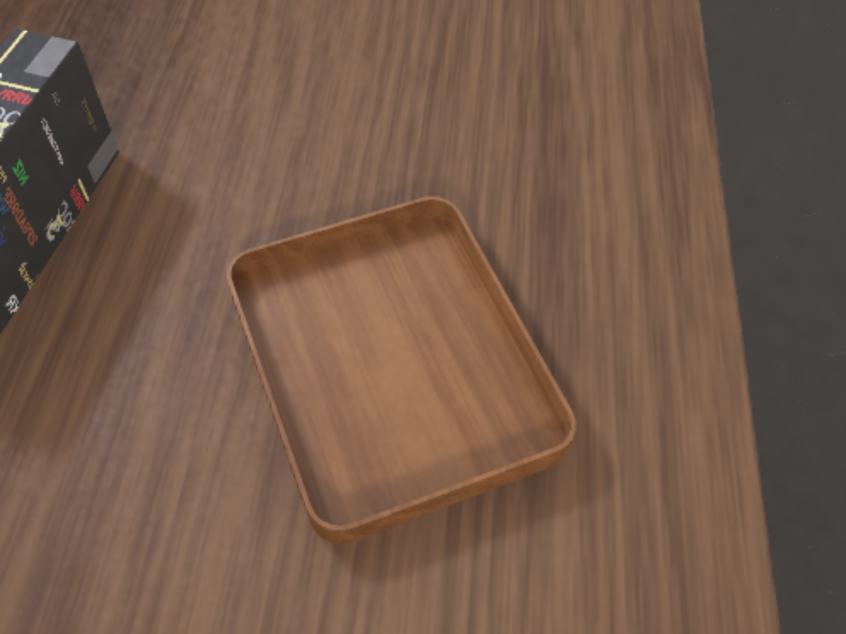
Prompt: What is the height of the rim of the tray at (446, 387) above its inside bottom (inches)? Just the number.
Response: 0.7

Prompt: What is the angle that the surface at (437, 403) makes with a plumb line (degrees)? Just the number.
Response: 90

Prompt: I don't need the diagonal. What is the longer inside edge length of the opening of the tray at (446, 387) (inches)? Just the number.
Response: 6.8

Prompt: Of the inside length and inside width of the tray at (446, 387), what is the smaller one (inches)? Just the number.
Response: 5.5

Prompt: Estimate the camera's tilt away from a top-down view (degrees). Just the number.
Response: 33

